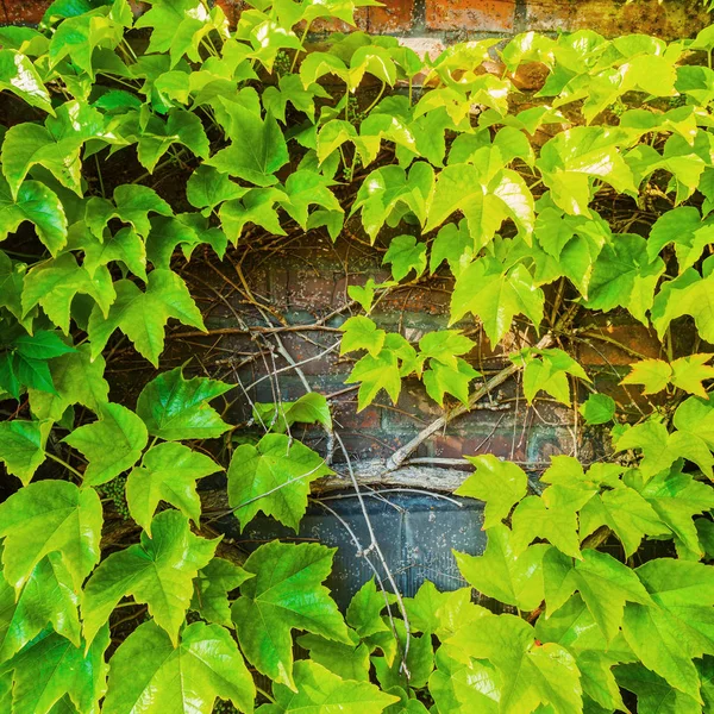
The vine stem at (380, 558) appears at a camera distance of 95.1 cm.
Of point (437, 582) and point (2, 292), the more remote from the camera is point (437, 582).
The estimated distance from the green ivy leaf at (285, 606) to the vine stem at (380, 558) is 15.8 cm.
